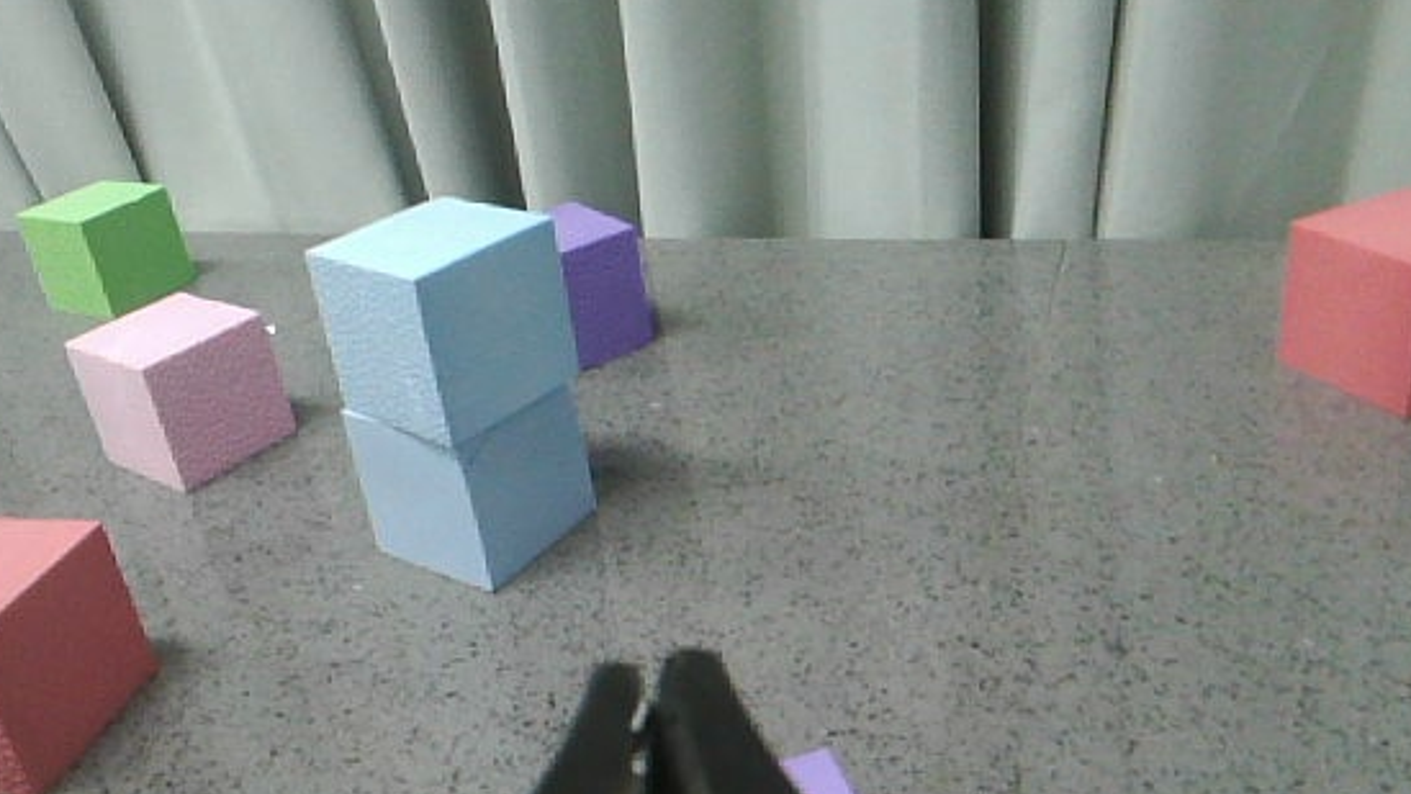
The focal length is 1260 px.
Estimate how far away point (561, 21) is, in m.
0.73
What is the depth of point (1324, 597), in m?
0.39
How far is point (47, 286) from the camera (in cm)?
75.4
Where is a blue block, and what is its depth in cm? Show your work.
Location: (440, 296)
Edges: (333, 351), (564, 290)
Span in pixels = sqrt((564 - 333)^2 + (351 - 290)^2) = 239 px
Actual span ≈ 8.1 cm
Depth = focal length * actual span / span in pixels = 1260 * 8.1 / 239 = 42.7 cm
